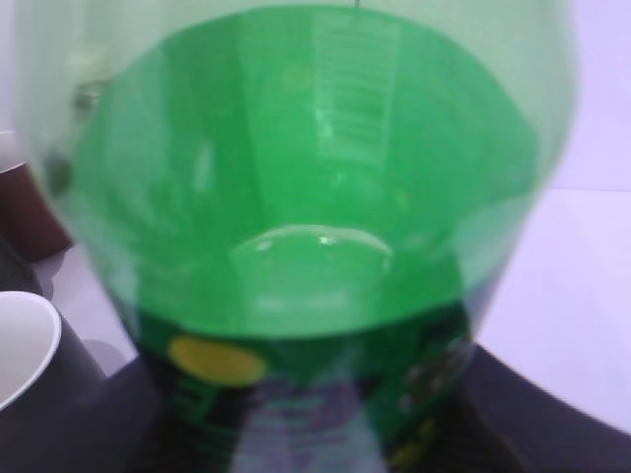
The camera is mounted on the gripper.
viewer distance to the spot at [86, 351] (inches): 8.3
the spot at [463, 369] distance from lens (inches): 3.2
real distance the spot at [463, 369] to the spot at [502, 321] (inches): 8.5
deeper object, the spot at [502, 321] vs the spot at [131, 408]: spot at [502, 321]
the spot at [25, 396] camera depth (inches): 6.5
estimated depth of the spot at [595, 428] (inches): 2.5
